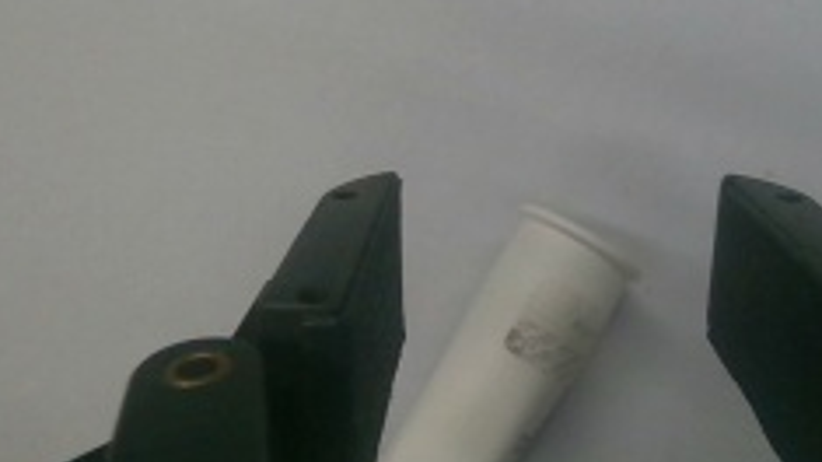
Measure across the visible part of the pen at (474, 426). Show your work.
True size ≈ 2.1 cm
Edges: (419, 395), (523, 454)
Size in pixels = √((523 − 419)² + (454 − 395)²) = 120 px
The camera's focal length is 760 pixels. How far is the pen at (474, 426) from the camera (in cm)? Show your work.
Depth = focal length × true size / size in pixels = 760 × 2.1 / 120 = 13.3 cm
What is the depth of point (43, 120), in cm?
19.8
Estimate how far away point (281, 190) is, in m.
0.179
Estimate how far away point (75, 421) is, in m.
0.169
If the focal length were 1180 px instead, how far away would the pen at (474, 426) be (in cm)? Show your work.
Depth = focal length × true size / size in pixels = 1180 × 2.1 / 120 = 20.6 cm
